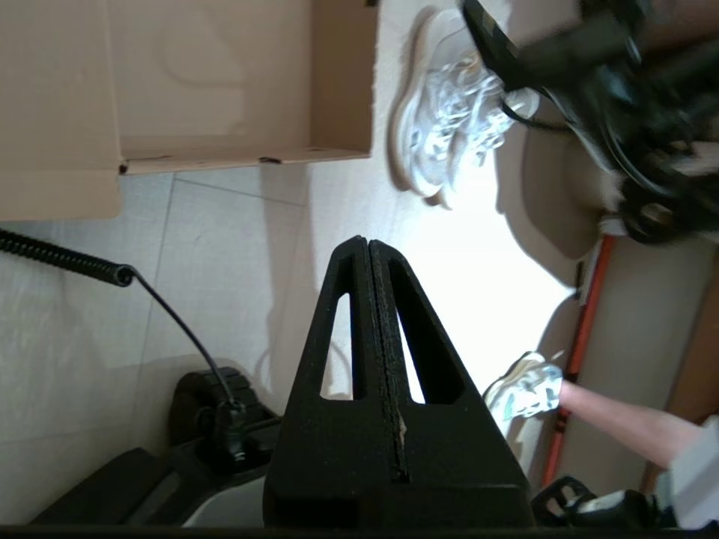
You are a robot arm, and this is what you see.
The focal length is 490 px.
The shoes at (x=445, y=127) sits 0.81 m from the camera.
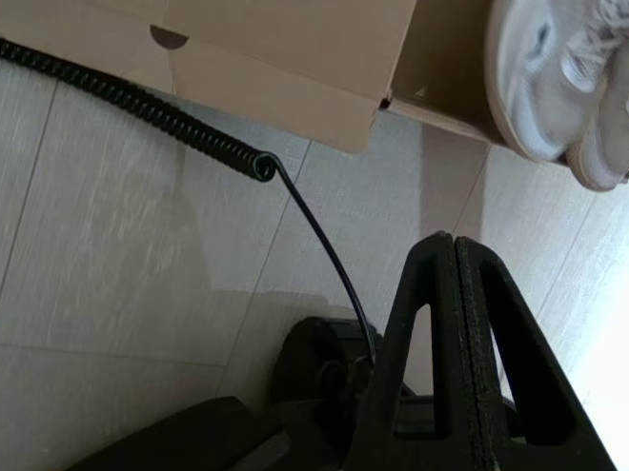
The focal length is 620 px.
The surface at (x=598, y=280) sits 0.84 m from the camera.
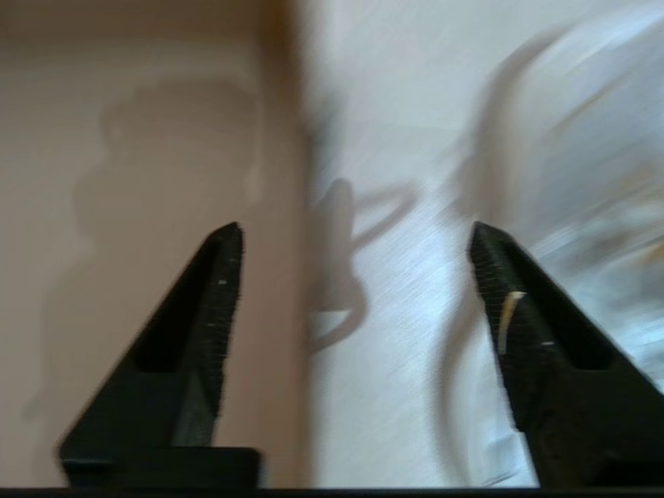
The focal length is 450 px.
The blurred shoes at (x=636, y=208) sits 0.26 m from the camera.
